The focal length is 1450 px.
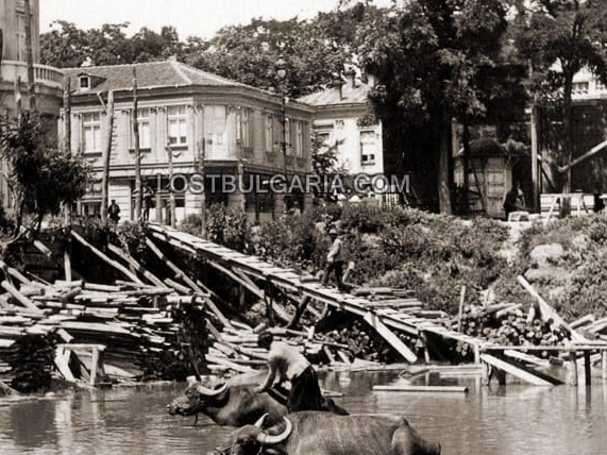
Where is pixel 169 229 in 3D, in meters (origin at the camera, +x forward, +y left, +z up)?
(41.50, 3.84, -0.05)

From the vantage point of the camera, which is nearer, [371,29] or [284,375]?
[284,375]

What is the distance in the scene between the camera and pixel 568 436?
2216cm

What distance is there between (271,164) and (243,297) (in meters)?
26.2

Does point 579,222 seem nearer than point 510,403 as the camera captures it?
No

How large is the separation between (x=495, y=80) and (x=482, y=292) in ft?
31.4

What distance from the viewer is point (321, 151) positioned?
242ft

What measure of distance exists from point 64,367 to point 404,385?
7004mm

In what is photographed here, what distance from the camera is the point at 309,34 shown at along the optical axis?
5482 centimetres

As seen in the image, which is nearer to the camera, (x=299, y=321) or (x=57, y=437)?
(x=57, y=437)

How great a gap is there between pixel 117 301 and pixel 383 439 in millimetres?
15176

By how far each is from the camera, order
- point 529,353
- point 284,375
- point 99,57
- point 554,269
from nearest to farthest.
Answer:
point 284,375
point 529,353
point 554,269
point 99,57

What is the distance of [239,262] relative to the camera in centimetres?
3999

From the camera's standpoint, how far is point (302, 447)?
18.2 m

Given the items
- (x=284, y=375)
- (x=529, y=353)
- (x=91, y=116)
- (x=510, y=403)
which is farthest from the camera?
(x=91, y=116)

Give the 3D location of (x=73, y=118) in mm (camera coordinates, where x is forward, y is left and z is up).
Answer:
(64190, 10203, 4839)

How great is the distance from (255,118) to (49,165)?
30.2m

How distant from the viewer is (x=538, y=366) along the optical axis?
33.0 meters

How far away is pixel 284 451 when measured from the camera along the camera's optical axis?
18.0 m

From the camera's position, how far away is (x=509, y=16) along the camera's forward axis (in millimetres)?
52652

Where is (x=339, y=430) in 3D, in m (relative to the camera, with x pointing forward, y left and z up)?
(18.22, -0.45, -2.53)

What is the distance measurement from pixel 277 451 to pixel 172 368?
14.5 m

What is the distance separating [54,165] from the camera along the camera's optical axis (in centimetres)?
3623
